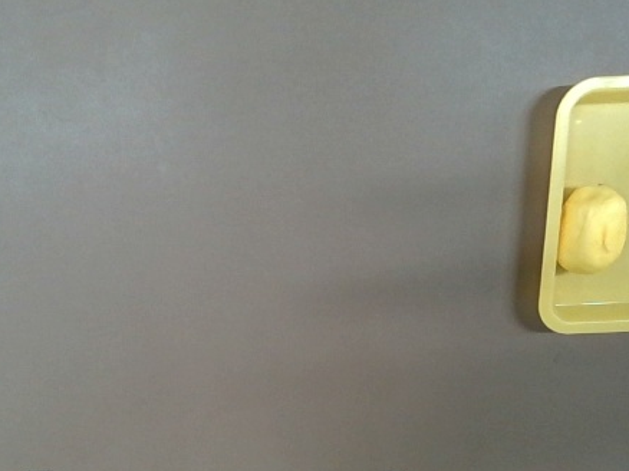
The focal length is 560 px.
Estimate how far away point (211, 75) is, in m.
0.564
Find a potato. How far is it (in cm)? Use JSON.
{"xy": [589, 229], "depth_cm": 55.3}
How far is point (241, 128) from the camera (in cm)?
57.5
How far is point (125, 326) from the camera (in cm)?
63.0
